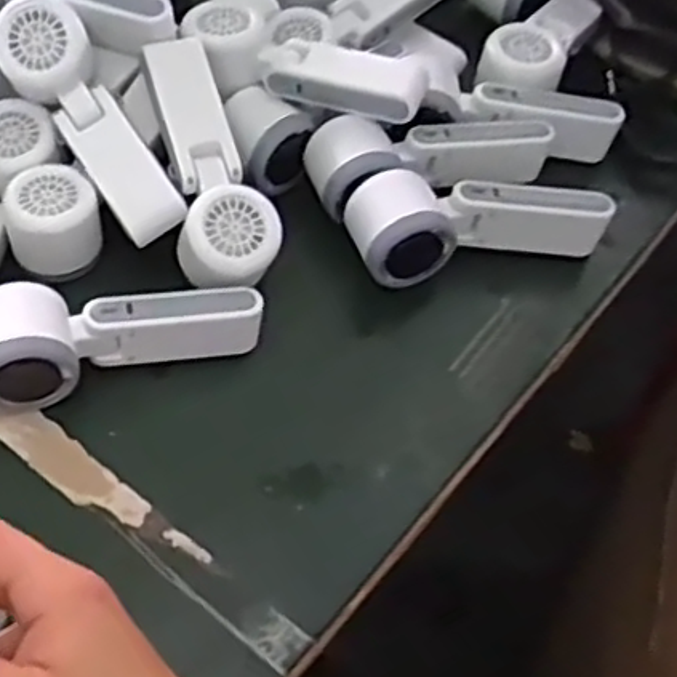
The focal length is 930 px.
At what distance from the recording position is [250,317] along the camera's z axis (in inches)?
21.41

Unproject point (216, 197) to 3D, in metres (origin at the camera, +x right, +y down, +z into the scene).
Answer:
(-0.074, -0.084, 0.554)

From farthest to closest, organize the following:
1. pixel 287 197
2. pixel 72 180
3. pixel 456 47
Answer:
1. pixel 456 47
2. pixel 287 197
3. pixel 72 180

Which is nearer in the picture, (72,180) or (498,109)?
(72,180)

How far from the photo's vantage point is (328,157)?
0.617m

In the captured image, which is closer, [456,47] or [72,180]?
[72,180]

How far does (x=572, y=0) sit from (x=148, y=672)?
0.650 metres

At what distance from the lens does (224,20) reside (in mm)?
623

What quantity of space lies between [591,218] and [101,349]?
32.6 centimetres

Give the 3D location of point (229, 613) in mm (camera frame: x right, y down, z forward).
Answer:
(-56, 142, 470)

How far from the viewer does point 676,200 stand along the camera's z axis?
0.685 metres

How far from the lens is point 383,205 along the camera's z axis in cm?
60.7

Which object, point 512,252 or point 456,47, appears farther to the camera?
point 456,47

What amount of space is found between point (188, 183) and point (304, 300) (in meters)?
0.109

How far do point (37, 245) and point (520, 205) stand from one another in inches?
12.16

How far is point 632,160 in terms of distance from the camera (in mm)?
699

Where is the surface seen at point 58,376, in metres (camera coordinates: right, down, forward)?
(-0.158, 0.022, 0.508)

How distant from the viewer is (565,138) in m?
0.681

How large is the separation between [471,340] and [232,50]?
0.821ft

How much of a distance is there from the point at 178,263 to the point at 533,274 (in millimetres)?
239

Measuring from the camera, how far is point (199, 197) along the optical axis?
22.06 inches

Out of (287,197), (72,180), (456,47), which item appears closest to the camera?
(72,180)

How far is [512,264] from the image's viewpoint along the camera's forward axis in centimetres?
63.9
